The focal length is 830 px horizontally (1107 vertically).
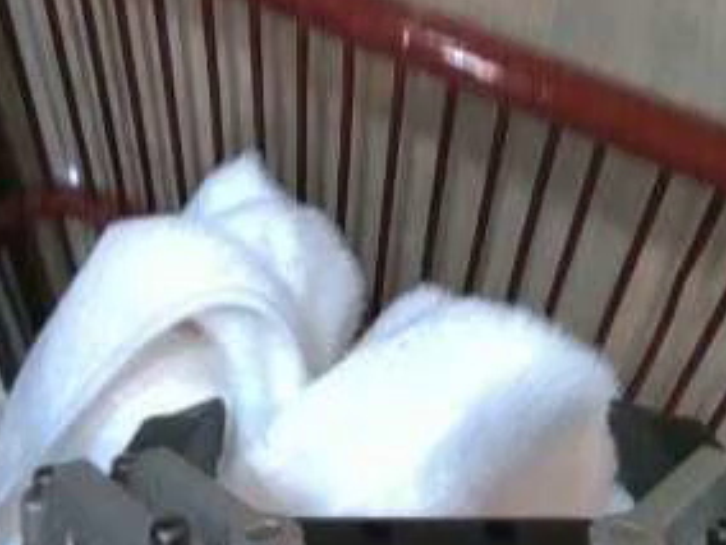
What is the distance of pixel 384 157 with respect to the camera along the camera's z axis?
353 mm

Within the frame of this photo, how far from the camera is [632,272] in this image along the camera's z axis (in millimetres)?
342

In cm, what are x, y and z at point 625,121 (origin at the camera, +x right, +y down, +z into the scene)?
(8.8, -3.9, 27.7)

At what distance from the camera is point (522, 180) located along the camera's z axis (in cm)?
33.7

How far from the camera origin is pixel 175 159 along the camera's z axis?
1.269ft

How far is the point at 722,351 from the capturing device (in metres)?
0.35

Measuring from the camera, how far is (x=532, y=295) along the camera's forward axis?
1.206ft

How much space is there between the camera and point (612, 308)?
1.173 feet

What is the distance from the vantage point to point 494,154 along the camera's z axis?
0.33 meters

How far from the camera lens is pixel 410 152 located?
1.141 ft

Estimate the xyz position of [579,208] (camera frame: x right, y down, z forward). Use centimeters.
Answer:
(8.5, -2.0, 32.8)
